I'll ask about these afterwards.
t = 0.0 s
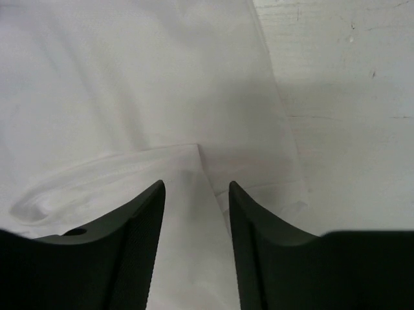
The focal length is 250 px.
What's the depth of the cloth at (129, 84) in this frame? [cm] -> 16
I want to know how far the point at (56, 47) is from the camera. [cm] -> 16
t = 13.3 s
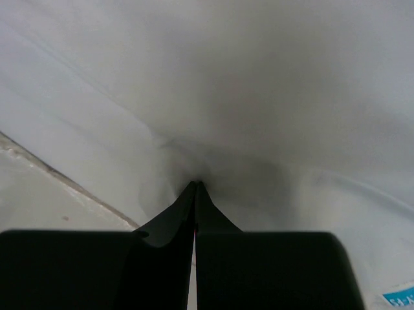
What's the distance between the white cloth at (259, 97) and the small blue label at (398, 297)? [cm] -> 16
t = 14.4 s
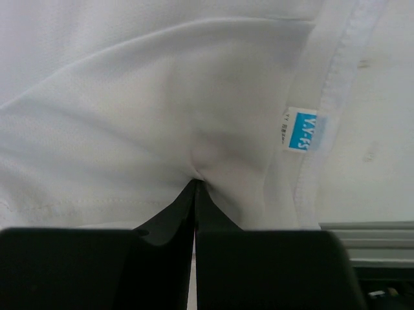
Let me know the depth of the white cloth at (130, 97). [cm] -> 12
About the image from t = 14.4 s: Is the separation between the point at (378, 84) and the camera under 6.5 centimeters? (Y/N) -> N.
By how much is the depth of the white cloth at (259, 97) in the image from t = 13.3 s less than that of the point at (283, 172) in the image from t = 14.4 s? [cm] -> 4
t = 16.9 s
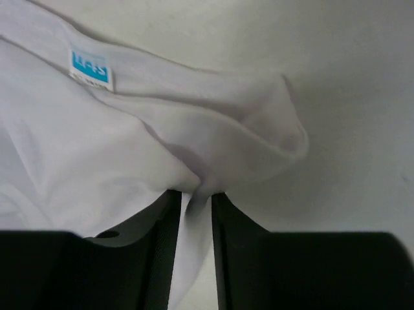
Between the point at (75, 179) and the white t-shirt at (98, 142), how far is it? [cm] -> 4
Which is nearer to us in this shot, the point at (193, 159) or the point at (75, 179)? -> point at (193, 159)
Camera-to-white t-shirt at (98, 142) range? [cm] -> 15
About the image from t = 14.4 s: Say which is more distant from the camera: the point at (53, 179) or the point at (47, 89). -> point at (53, 179)
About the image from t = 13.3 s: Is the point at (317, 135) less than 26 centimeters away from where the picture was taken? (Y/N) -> Y.
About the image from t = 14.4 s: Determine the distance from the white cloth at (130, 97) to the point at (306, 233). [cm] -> 11
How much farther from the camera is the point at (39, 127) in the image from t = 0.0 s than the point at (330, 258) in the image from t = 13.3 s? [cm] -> 15
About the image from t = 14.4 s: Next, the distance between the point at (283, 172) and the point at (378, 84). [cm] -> 6
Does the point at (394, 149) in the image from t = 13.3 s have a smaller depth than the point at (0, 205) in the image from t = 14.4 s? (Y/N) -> Y.
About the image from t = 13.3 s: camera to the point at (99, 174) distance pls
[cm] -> 18
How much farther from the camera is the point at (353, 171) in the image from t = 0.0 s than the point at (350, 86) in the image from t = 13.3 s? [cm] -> 6
